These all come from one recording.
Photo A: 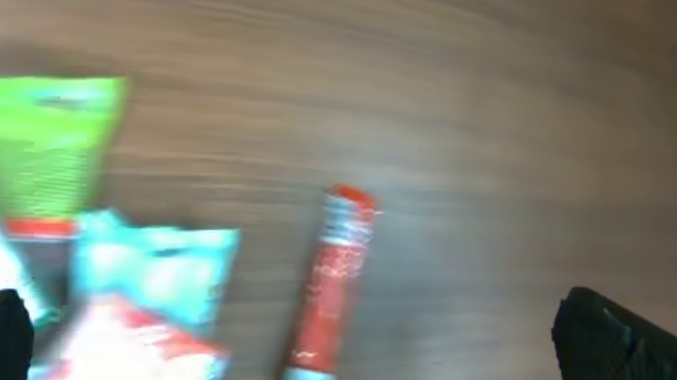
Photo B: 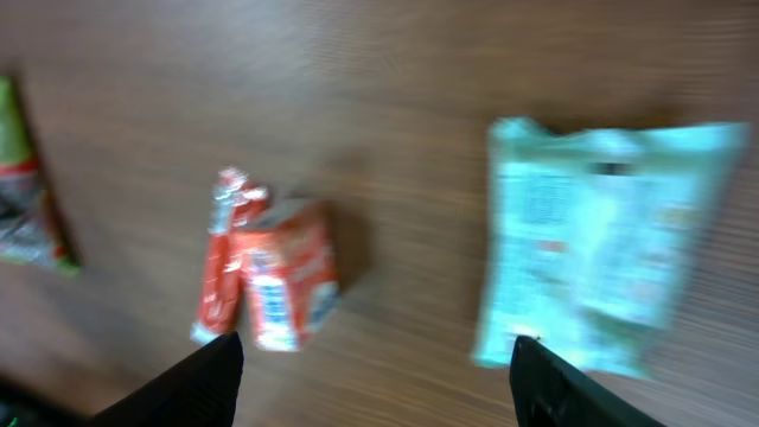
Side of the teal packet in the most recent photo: right.
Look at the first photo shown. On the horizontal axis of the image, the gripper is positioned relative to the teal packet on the right.
